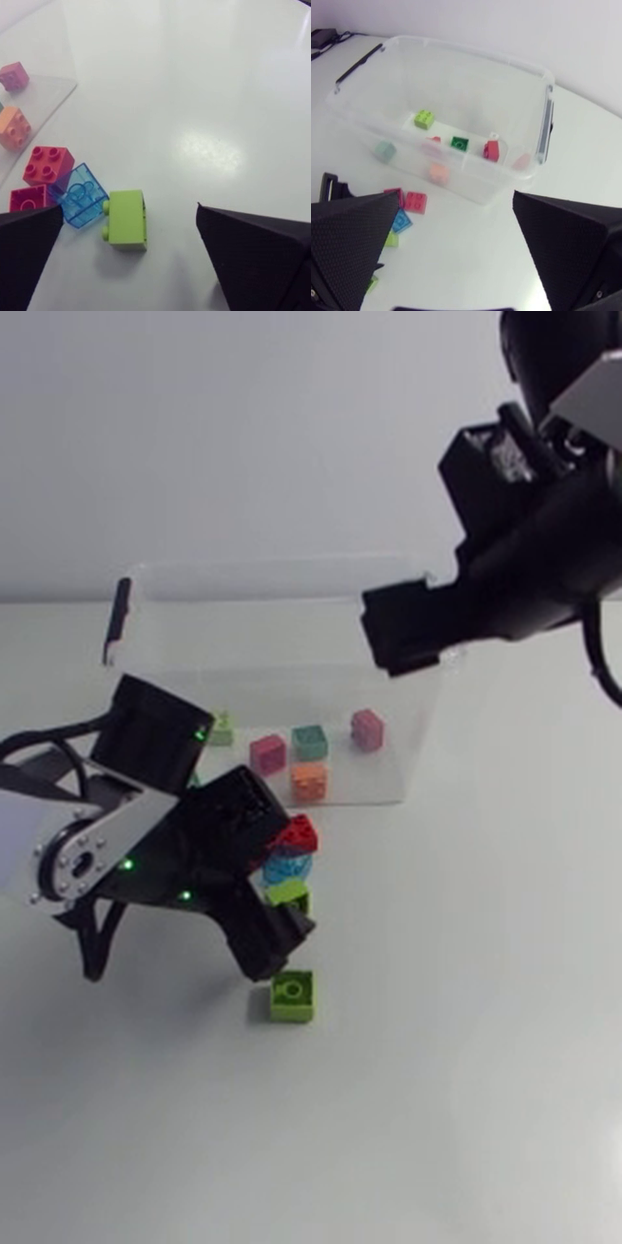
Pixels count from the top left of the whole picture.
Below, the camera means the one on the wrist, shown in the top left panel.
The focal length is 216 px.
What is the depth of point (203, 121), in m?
0.183
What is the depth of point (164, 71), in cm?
22.7
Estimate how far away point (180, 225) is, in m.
0.138
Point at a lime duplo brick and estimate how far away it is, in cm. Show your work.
Position in the image: (125, 223)
Endpoints: (107, 220), (145, 220)
Size in pixels = 145 - 107 = 38 px
Physical size ≈ 2.1 cm
Distance = focal length · physical size / size in pixels = 216 · 2.1 / 38 = 11.9 cm
